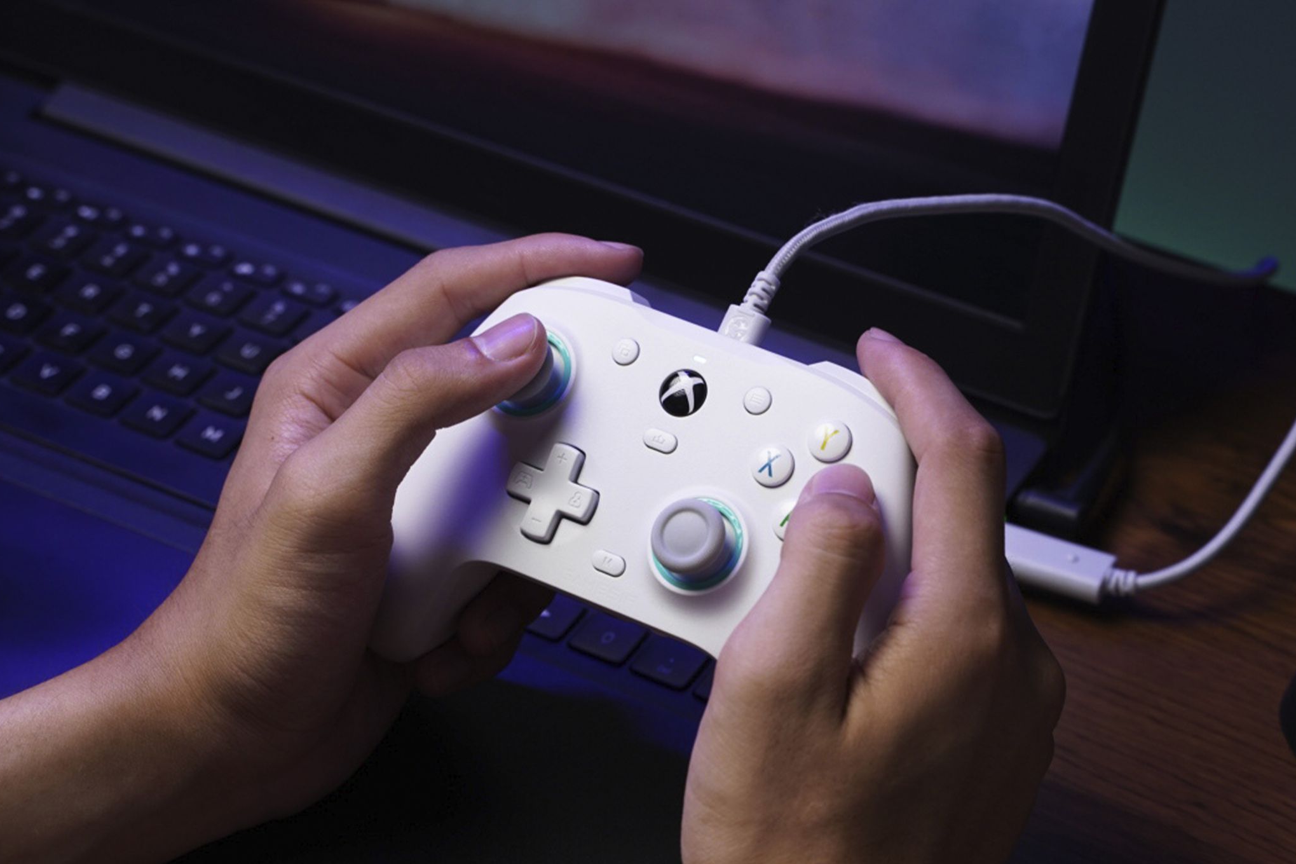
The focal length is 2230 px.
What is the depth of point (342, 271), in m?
0.85
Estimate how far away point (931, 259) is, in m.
0.78
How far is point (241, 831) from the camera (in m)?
0.65
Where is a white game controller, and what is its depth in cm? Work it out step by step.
Position in the image: (637, 475)
Endpoints: (395, 525), (898, 425)
Size in pixels = sqrt((898 - 395)^2 + (525 - 425)^2) = 513 px
Physical size ≈ 14.3 cm
Depth = focal length * physical size / size in pixels = 2230 * 14.3 / 513 = 62.2 cm
